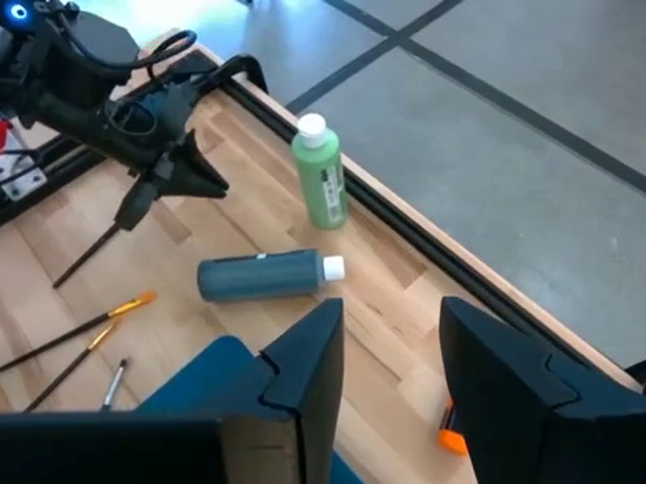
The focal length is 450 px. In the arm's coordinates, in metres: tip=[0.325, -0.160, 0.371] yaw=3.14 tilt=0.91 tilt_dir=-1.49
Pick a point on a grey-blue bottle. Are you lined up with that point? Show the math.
Grey-blue bottle: at (286, 274)
Spot straight below the gripper: (409, 466)
Error right in the picture ≈ -0.124 m
Error up in the picture ≈ 0.186 m
Picture right, in the arm's axes = (cos(yaw), sin(yaw)) = (cos(3.14), sin(3.14)) = (-1.000, 0.002)
Picture up, in the arm's axes = (-sin(yaw), cos(yaw)) = (-0.002, -1.000)
Move = error right × picture right + error up × picture up = -0.124 × (-1.000, 0.002) + 0.186 × (-0.002, -1.000) = (0.124, -0.186) m
Goal = tip + move = (0.325, -0.160) + (0.124, -0.186) = (0.449, -0.346) m
Length of the move = √(0.124² + (-0.186)²) = 0.224 m
Lined up (within 0.02 m)? 0.224 ≥ 0.02, so no
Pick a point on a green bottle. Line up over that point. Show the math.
Green bottle: at (316, 143)
Spot straight below the gripper: (409, 466)
Error right in the picture ≈ -0.079 m
Error up in the picture ≈ 0.287 m
Picture right, in the arm's axes = (cos(yaw), sin(yaw)) = (cos(3.14), sin(3.14)) = (-1.000, 0.002)
Picture up, in the arm's axes = (-sin(yaw), cos(yaw)) = (-0.002, -1.000)
Move = error right × picture right + error up × picture up = -0.079 × (-1.000, 0.002) + 0.287 × (-0.002, -1.000) = (0.078, -0.287) m
Goal = tip + move = (0.325, -0.160) + (0.078, -0.287) = (0.403, -0.447) m
Length of the move = √(0.078² + (-0.287)²) = 0.297 m
Lined up to begin with (within 0.02 m)? 0.297 ≥ 0.02, so no
